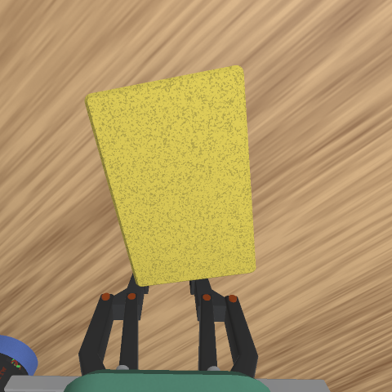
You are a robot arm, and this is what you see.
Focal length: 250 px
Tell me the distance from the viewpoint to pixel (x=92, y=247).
Close to 18.2 centimeters.
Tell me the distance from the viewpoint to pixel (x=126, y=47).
Close to 13.7 centimeters.
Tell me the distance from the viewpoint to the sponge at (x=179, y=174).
Close to 12.4 centimeters.
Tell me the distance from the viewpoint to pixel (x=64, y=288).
Close to 19.5 centimeters.
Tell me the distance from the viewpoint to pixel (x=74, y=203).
Close to 16.9 centimeters.
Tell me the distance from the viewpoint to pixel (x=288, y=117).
Close to 15.9 centimeters.
